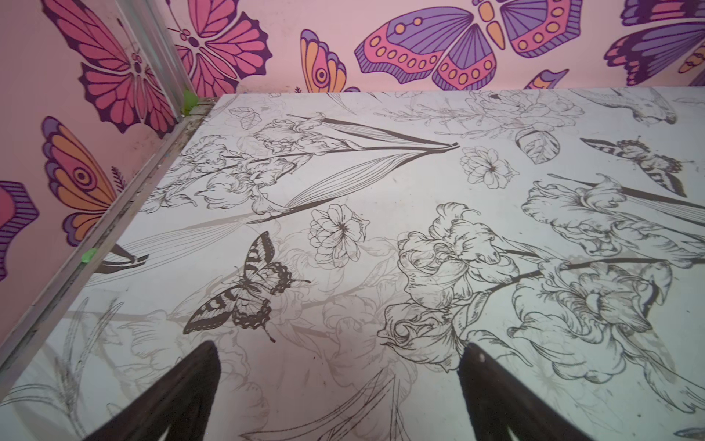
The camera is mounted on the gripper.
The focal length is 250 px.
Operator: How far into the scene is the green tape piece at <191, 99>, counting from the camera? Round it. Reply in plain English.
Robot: That's 42 centimetres.
